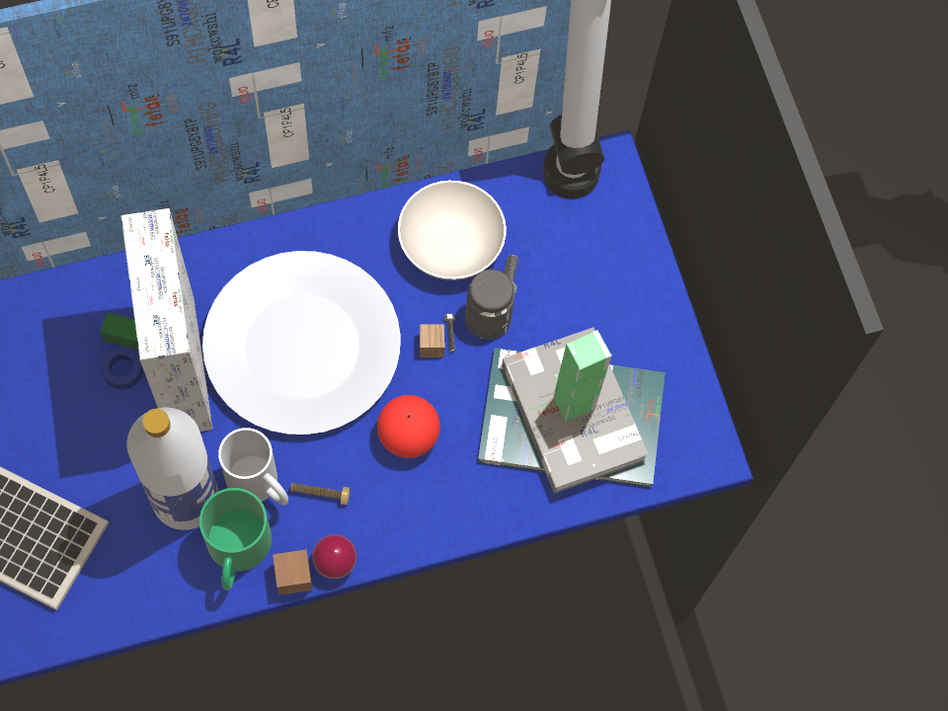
**Note to self: check how much farther the point at (184, 652) is from the camera than the block at (432, 341).
[1] 0.7 meters
[2] 1.3 meters
[3] 0.4 meters**
1

**Say whether the point at (469, 206) sits closer to the lens than the bottle at (172, 465) does.
[1] No
[2] Yes**
1

**When you look at this photo, can you tell me which of the two, the box at (582, 375) or the point at (392, 40), is positioned farther away from the camera that took it?
[1] the box at (582, 375)
[2] the point at (392, 40)**
2

**Depth-wise, the point at (649, 374) or the point at (919, 523): which comes first?
[1] the point at (649, 374)
[2] the point at (919, 523)**
1

**How far into the scene is the mug at (249, 461), counting from the camera?
[1] 2.4 meters
[2] 1.4 meters**
1

**How far away from the viewer does the point at (646, 524) sit?
[1] 3.2 meters
[2] 14.3 meters
[3] 1.5 meters
[4] 6.8 meters**
1

